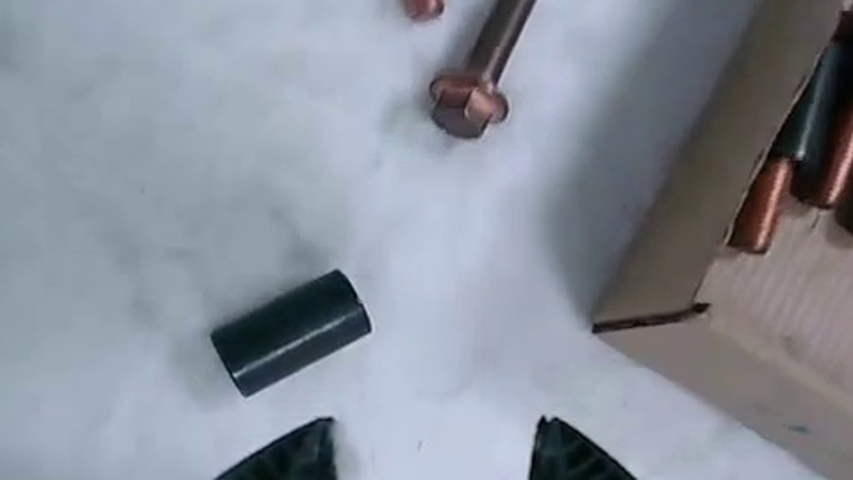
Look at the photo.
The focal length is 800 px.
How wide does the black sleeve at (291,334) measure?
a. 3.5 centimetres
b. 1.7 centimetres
b
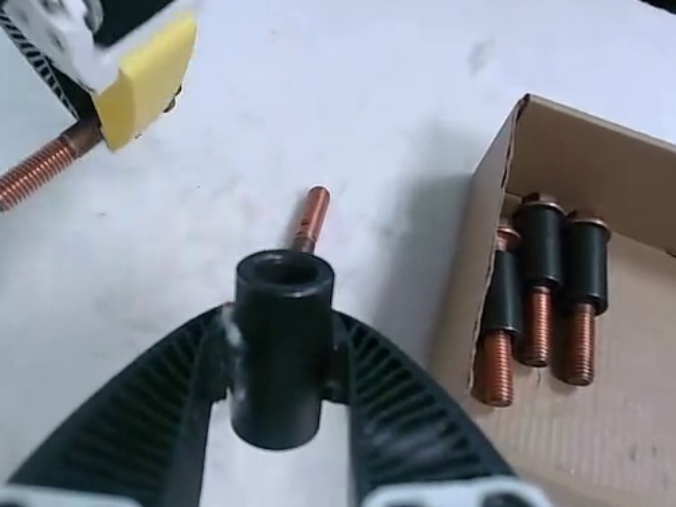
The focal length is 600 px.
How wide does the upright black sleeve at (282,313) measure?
2.0 centimetres
